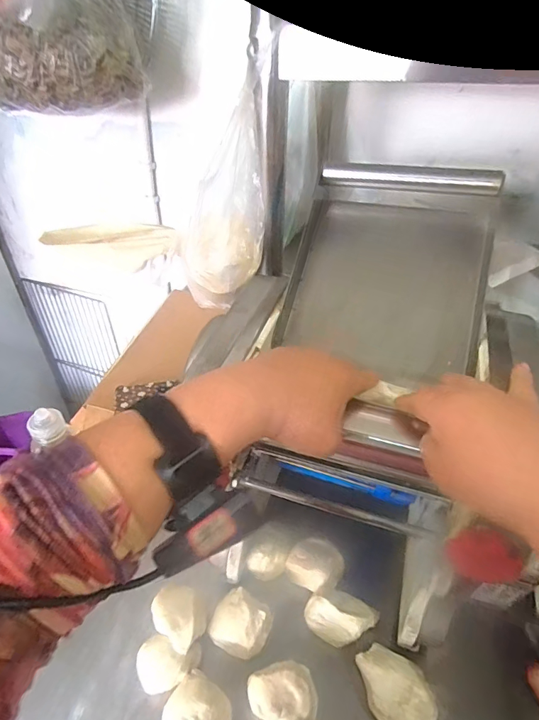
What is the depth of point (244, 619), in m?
0.50
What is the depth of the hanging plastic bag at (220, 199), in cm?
46.6
